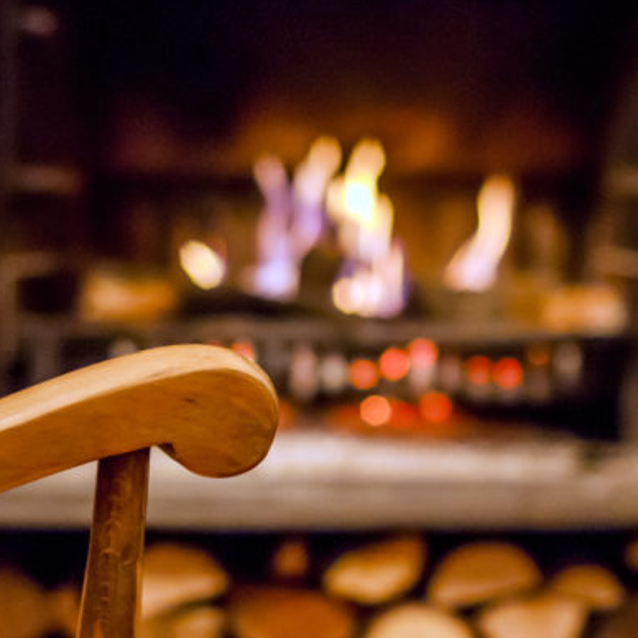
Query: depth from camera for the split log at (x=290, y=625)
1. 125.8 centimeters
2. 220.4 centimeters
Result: 1
